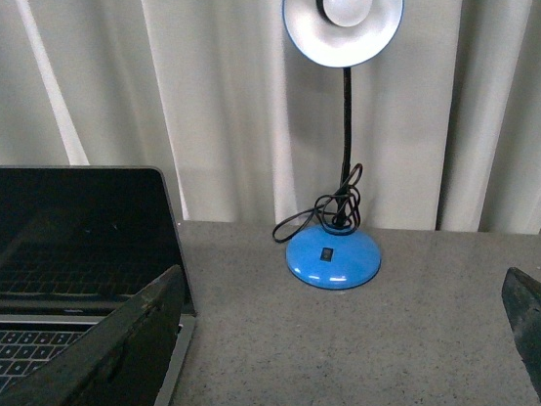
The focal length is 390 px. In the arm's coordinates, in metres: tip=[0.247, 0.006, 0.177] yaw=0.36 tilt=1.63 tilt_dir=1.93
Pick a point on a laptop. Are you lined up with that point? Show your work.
Laptop: pixel (72, 270)
Going straight down, the gripper lands: below the picture
Offset right in the picture: about -0.273 m
Offset up in the picture: about 0.268 m
Picture right, in the arm's axes = (cos(yaw), sin(yaw)) = (cos(0.36), sin(0.36)) = (0.936, 0.352)
Picture up, in the arm's axes = (-sin(yaw), cos(yaw)) = (-0.352, 0.936)
Move = offset right * picture right + offset up * picture up = -0.273 * (0.936, 0.352) + 0.268 * (-0.352, 0.936) = (-0.350, 0.155) m
Target = tip + move = (0.247, 0.006) + (-0.350, 0.155) = (-0.103, 0.161) m
Distance to move = sqrt((-0.350)^2 + 0.155^2) = 0.383 m
Lined up (within 0.02 m)? 0.383 >= 0.02, so no
